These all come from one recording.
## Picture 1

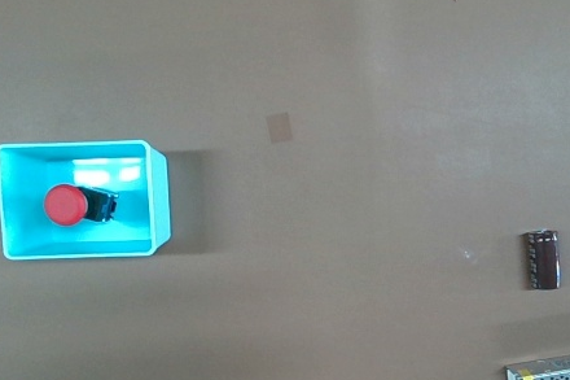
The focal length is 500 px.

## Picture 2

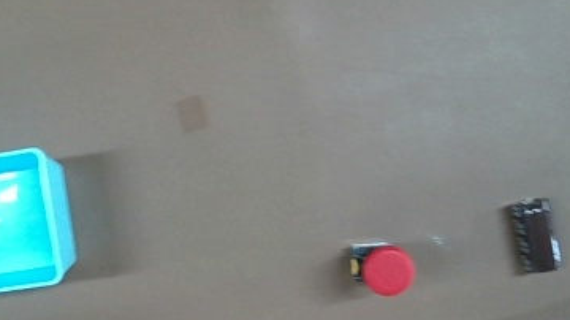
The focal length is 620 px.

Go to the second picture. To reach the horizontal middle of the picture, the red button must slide left.
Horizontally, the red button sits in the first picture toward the left.
